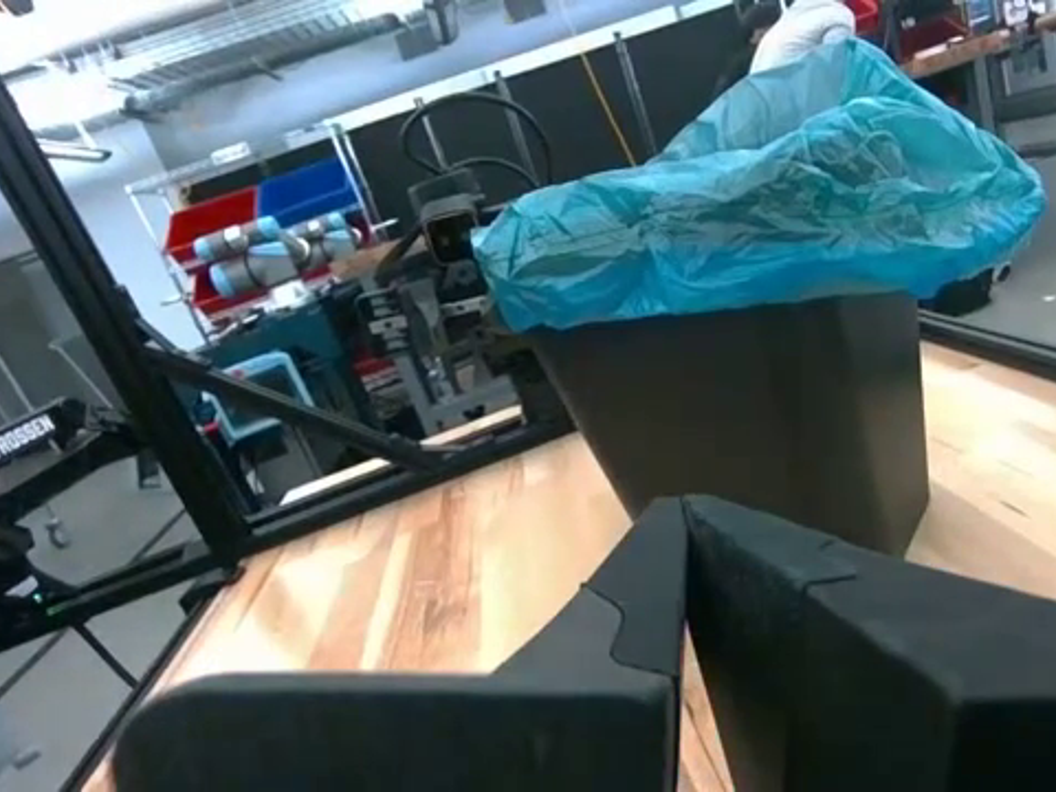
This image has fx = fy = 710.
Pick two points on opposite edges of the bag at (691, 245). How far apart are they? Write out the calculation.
Actual size: about 23.0 cm
Edge pixels: (506, 318), (983, 130)
Apparent size = sqrt((983 - 506)^2 + (318 - 130)^2) = 513 px
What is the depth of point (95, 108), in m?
4.484
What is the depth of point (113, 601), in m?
0.745
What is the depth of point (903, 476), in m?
0.389
